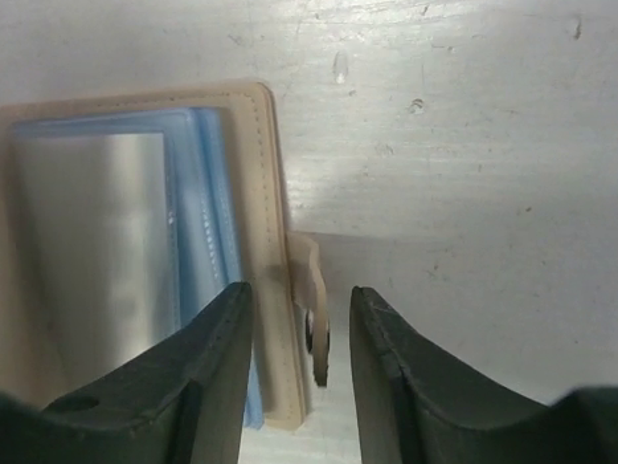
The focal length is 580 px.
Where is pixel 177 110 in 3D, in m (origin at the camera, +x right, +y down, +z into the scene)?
(-0.034, -0.032, 0.151)

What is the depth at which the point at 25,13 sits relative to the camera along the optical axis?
0.164 m

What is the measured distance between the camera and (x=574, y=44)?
12.5 centimetres

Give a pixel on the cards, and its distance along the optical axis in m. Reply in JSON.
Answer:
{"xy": [98, 240], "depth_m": 0.147}

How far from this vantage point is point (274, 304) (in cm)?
16.6

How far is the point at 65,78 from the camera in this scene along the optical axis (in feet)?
0.547

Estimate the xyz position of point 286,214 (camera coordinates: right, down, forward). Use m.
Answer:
(-0.006, -0.005, 0.159)

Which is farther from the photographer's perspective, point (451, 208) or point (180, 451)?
point (451, 208)

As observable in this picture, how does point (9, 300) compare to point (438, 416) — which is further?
point (9, 300)

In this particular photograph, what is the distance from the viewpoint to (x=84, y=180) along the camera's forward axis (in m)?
0.145

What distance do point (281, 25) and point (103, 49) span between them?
0.053 meters

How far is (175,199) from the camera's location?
15.3 centimetres

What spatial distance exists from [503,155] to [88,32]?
11.7 cm

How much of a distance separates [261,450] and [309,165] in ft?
0.322

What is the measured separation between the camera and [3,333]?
142mm

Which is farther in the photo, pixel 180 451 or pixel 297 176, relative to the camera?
pixel 297 176

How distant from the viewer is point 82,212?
14.6cm

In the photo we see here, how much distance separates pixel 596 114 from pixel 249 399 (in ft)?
0.405
